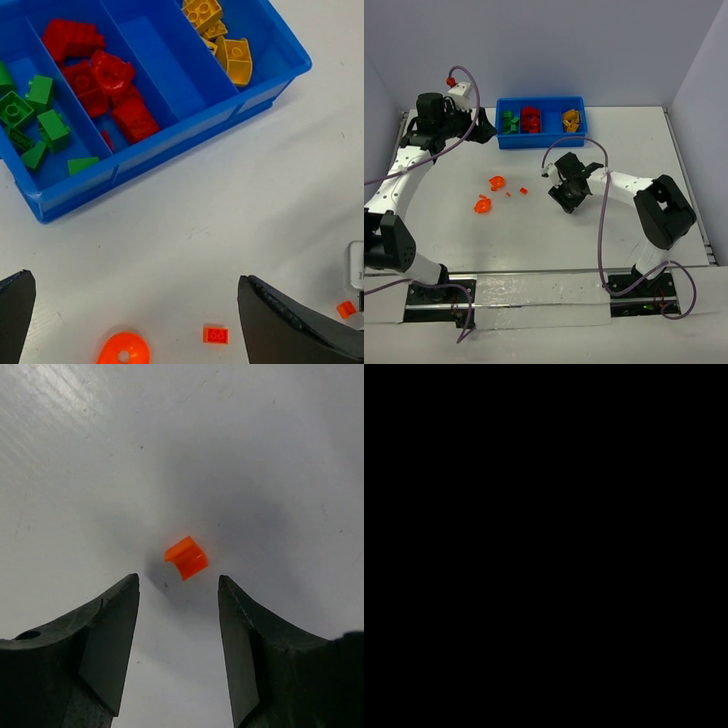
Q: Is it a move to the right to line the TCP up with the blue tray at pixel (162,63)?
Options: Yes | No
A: Yes
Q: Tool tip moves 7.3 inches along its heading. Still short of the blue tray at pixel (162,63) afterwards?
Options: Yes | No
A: Yes
